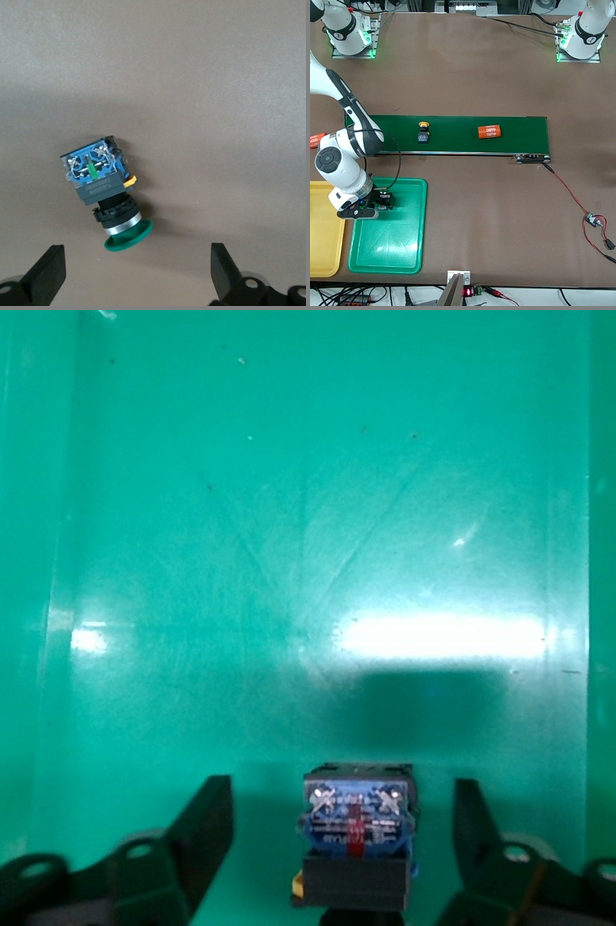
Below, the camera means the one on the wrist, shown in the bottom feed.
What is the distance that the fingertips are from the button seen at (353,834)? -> about 1.5cm
